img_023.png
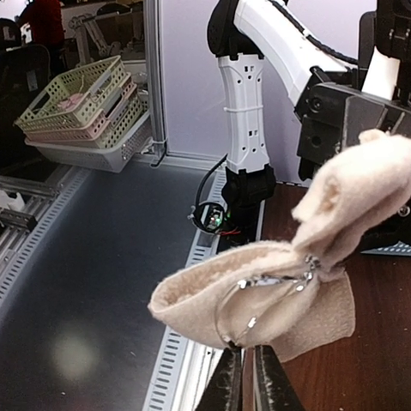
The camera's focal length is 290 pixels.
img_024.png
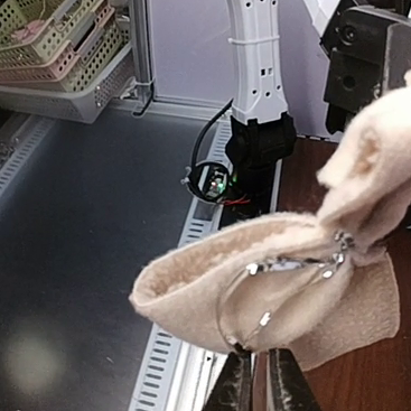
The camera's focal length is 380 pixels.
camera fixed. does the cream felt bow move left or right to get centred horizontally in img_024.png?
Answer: Left.
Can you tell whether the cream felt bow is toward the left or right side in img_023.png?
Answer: Right.
